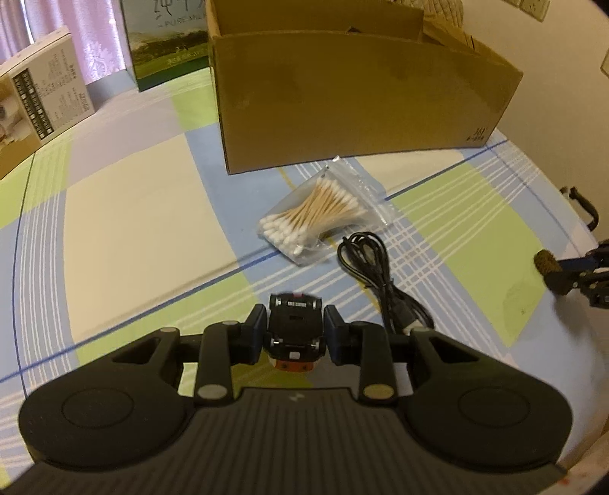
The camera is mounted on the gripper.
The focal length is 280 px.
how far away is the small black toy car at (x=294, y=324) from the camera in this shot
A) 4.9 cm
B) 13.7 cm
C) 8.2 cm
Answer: B) 13.7 cm
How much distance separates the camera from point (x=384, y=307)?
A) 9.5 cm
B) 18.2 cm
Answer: B) 18.2 cm
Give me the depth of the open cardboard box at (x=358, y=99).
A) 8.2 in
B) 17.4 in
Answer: A) 8.2 in
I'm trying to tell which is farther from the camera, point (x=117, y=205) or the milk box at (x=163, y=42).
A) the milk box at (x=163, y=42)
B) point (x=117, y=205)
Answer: A) the milk box at (x=163, y=42)
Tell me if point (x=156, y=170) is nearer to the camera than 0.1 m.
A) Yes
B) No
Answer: B) No
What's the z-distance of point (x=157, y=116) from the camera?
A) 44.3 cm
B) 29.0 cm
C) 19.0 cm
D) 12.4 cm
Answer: B) 29.0 cm
